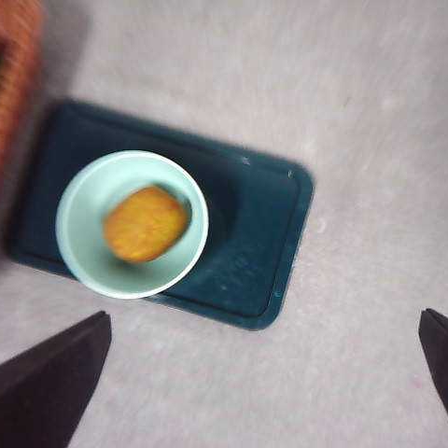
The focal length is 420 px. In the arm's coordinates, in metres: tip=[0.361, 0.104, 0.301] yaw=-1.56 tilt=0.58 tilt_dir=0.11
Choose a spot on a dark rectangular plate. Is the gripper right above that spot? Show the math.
Dark rectangular plate: at (259, 193)
Where the gripper would land: (281, 314)
Error right in the image ≈ -0.023 m
Error up in the image ≈ 0.114 m
Image right, in the arm's axes = (cos(yaw), sin(yaw)) = (cos(-1.56), sin(-1.56)) = (0.011, -1.000)
Image up, in the arm's axes = (-sin(yaw), cos(yaw)) = (1.000, 0.011)
Move = error right × image right + error up × image up = -0.023 × (0.011, -1.000) + 0.114 × (1.000, 0.011) = (0.114, 0.024) m
Goal = tip + move = (0.361, 0.104) + (0.114, 0.024) = (0.475, 0.128) m
Length of the move = √(0.114² + 0.024²) = 0.116 m
Lined up (within 0.02 m)? 0.116 ≥ 0.02, so no
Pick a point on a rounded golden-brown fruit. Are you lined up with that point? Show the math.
Rounded golden-brown fruit: at (148, 221)
Where the gripper would land: (281, 314)
Error right in the image ≈ -0.111 m
Error up in the image ≈ 0.075 m
Image right, in the arm's axes = (cos(yaw), sin(yaw)) = (cos(-1.56), sin(-1.56)) = (0.011, -1.000)
Image up, in the arm's axes = (-sin(yaw), cos(yaw)) = (1.000, 0.011)
Move = error right × image right + error up × image up = -0.111 × (0.011, -1.000) + 0.075 × (1.000, 0.011) = (0.074, 0.112) m
Goal = tip + move = (0.361, 0.104) + (0.074, 0.112) = (0.435, 0.216) m
Length of the move = √(0.074² + 0.112²) = 0.134 m
Lined up (within 0.02 m)? 0.134 ≥ 0.02, so no
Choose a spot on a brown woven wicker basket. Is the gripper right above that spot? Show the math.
Brown woven wicker basket: at (3, 23)
Where the gripper would land: (281, 314)
Error right in the image ≈ -0.258 m
Error up in the image ≈ 0.259 m
Image right, in the arm's axes = (cos(yaw), sin(yaw)) = (cos(-1.56), sin(-1.56)) = (0.011, -1.000)
Image up, in the arm's axes = (-sin(yaw), cos(yaw)) = (1.000, 0.011)
Move = error right × image right + error up × image up = -0.258 × (0.011, -1.000) + 0.259 × (1.000, 0.011) = (0.256, 0.261) m
Goal = tip + move = (0.361, 0.104) + (0.256, 0.261) = (0.617, 0.365) m
Length of the move = √(0.256² + 0.261²) = 0.366 m
Lined up (within 0.02 m)? 0.366 ≥ 0.02, so no
